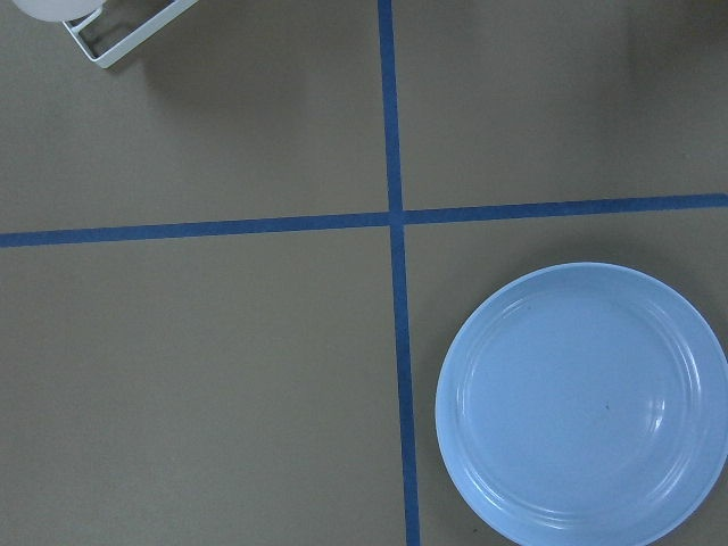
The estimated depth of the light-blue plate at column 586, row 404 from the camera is 38 centimetres.
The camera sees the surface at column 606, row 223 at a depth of 38 centimetres.
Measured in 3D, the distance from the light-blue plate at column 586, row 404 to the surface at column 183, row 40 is 39 centimetres.
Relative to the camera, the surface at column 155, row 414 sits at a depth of 39 centimetres.
